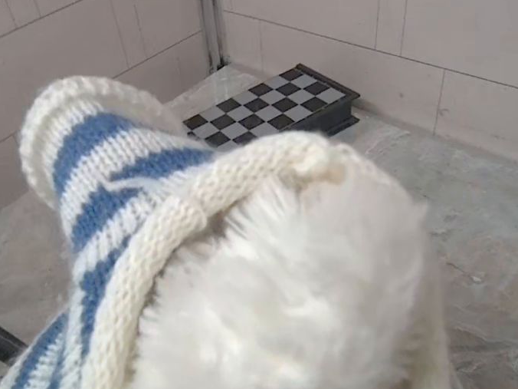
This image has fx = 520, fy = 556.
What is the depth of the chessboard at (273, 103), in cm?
69.0
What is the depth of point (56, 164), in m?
0.129
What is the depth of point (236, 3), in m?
0.845
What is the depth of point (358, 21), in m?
0.692
